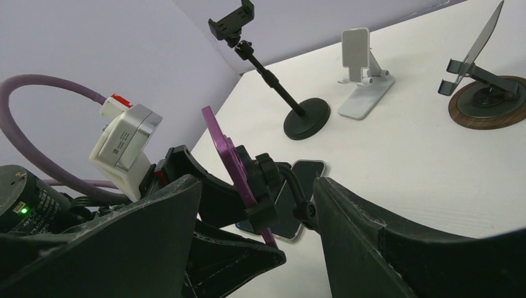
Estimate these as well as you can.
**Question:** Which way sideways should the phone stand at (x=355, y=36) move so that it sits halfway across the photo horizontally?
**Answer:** left

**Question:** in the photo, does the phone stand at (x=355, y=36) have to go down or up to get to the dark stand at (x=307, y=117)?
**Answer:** down

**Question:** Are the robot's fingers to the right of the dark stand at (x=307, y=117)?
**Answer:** no

